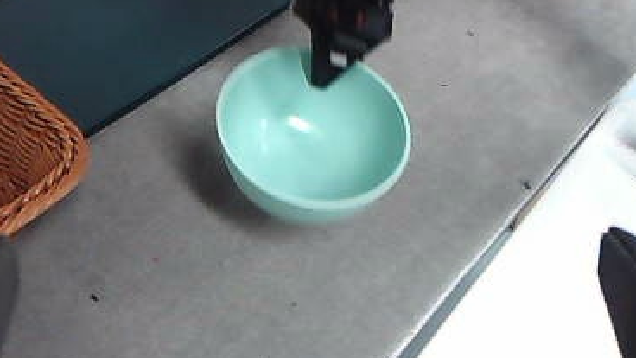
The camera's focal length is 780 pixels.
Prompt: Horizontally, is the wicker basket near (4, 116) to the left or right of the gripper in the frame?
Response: Left

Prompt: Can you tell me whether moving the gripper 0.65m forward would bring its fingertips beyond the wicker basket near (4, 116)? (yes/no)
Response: Yes

